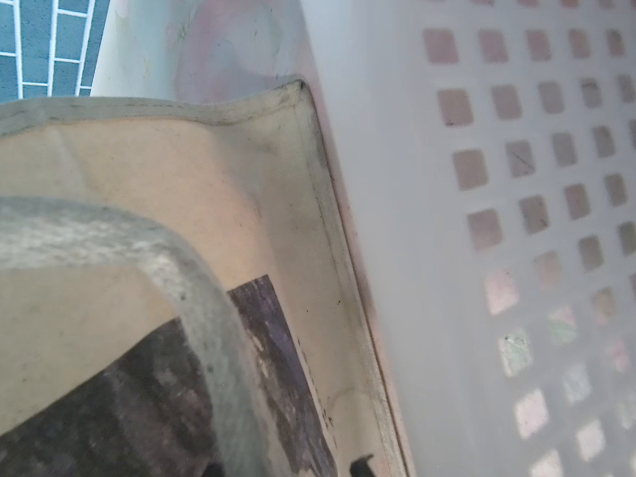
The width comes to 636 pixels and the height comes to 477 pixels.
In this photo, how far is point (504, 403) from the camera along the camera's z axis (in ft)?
0.204

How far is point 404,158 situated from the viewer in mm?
64

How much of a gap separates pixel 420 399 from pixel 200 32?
0.318 m

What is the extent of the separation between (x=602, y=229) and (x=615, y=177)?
1.3 cm

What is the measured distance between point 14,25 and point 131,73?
0.193m

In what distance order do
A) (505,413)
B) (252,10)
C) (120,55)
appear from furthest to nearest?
(120,55) → (252,10) → (505,413)

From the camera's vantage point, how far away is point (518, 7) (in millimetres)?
81

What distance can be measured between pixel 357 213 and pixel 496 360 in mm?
33

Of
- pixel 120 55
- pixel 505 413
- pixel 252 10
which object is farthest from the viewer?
pixel 120 55

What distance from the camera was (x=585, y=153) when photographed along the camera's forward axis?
0.277ft

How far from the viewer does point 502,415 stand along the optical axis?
0.062 meters

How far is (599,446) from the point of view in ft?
0.233

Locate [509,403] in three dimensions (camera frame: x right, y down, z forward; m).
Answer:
(0.032, 0.027, 0.063)

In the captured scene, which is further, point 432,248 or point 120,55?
point 120,55

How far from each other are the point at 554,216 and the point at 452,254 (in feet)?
0.090

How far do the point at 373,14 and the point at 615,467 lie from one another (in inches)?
3.59

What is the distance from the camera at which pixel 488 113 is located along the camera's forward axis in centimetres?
7.2

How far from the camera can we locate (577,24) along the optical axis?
9.0 cm

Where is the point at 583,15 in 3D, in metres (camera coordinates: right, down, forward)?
(0.058, -0.046, 0.091)

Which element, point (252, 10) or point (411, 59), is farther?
point (252, 10)

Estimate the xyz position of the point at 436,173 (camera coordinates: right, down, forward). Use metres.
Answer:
(0.020, -0.010, 0.064)

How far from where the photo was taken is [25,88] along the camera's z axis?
0.559 metres

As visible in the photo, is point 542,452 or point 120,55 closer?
point 542,452
